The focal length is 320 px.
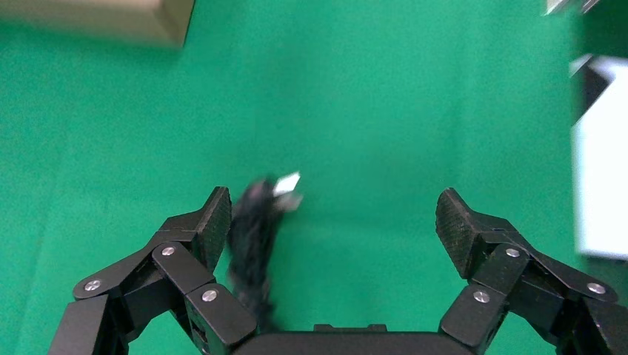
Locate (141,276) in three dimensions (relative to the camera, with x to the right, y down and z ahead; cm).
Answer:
(-5.5, 3.0, 10.2)

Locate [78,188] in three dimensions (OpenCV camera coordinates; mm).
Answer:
(-201, 6, 272)

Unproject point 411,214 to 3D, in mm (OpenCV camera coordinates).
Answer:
(82, 28, 273)

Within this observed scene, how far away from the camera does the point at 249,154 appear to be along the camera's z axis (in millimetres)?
275

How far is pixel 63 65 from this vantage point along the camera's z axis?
281mm

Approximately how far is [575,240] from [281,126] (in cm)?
26.6

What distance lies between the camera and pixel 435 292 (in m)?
0.27

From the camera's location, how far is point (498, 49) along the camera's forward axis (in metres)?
0.29

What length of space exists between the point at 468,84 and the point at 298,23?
6.33 inches

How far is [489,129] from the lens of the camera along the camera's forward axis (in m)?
0.28

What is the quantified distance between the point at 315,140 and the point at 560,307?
0.21 metres

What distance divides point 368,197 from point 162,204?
174mm

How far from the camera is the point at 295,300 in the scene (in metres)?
0.26

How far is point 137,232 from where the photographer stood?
27.0 cm

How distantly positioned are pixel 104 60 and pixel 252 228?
202 millimetres

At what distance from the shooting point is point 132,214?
27.1 centimetres

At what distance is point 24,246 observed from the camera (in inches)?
10.51

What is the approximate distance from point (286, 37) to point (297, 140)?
0.10m
